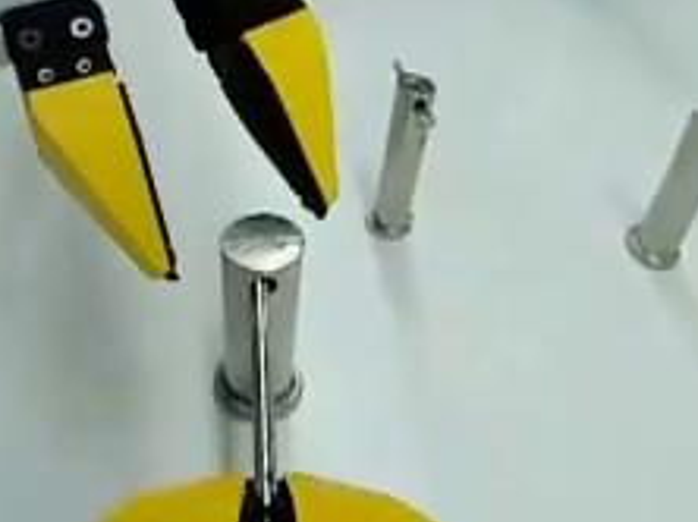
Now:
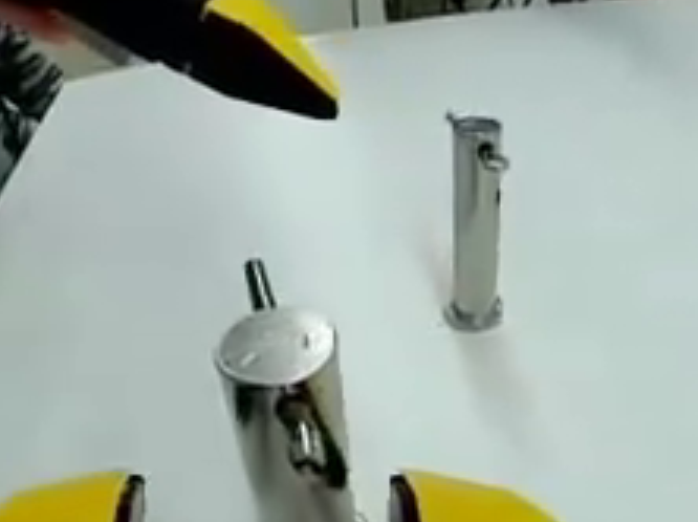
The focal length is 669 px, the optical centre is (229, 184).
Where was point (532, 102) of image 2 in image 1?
[475, 36]
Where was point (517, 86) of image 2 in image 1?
[466, 14]
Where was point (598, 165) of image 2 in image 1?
[520, 108]
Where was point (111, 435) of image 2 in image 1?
[90, 291]
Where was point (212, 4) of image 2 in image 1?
moved
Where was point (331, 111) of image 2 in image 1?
moved
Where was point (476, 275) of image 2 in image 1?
[396, 195]
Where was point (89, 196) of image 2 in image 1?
hidden
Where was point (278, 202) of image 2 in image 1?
hidden
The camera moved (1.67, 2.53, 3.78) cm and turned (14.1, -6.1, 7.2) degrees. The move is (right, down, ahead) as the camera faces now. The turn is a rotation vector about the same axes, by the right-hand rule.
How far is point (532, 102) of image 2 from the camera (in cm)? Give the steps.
In image 1: (475, 36)
Lens distortion: too large to triangulate
Depth by eye ≈ 33.6 cm
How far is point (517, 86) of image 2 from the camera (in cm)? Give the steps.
In image 1: (466, 14)
Lens distortion: too large to triangulate
Depth by eye ≈ 36.1 cm
